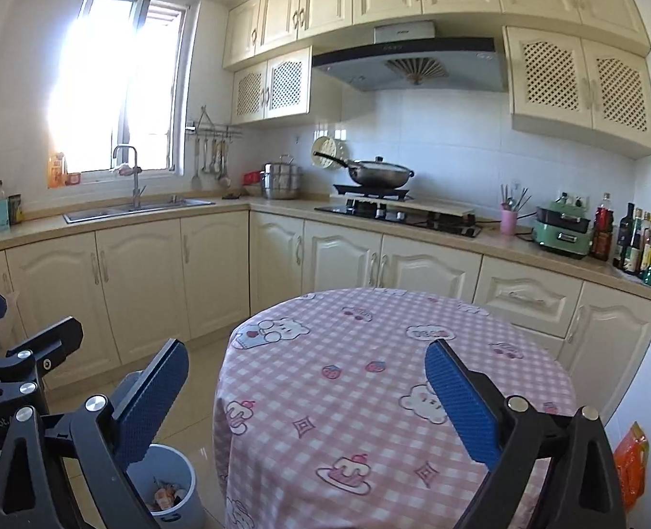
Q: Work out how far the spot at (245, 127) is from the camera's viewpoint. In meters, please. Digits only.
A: 2.06
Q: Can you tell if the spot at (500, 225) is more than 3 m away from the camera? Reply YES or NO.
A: NO.
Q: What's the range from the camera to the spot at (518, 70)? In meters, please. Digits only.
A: 0.86
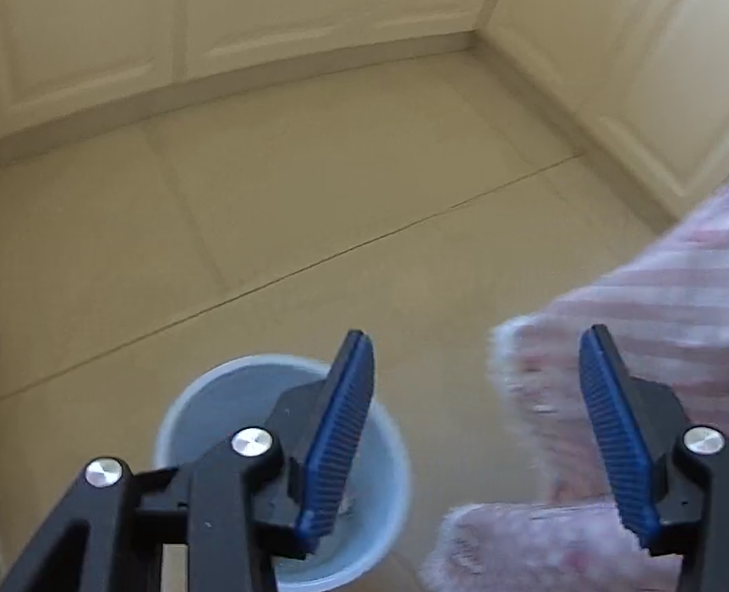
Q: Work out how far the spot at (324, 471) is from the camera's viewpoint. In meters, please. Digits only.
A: 0.09
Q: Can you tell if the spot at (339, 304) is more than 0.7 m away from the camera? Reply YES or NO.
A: YES.
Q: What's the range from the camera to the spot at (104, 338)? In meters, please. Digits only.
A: 0.77
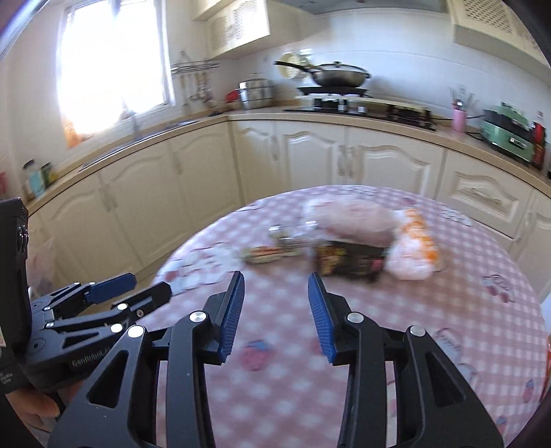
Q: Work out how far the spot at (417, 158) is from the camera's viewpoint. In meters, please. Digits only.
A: 0.62
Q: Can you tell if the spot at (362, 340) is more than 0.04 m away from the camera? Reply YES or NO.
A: YES.
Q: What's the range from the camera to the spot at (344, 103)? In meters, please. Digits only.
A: 0.90
